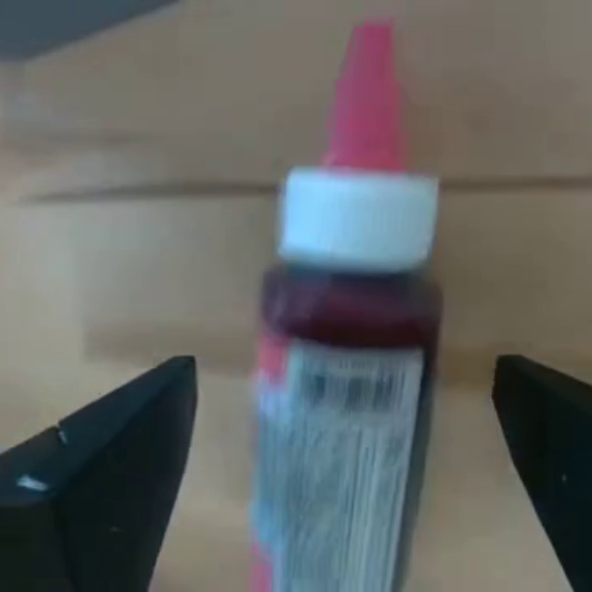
- Could you work out the 3D offset from the gripper's fingertips to the pink-capped bottle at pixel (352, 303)? Three numbers please, in millimeters, along the camera axes: x right, y down, z forward.
= [-3, -17, -21]
- Could you work out the 3D offset from the gripper's fingertips to the white label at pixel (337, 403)? Three numbers please, in millimeters, along the camera axes: x right, y down, z forward.
= [-6, 0, -18]
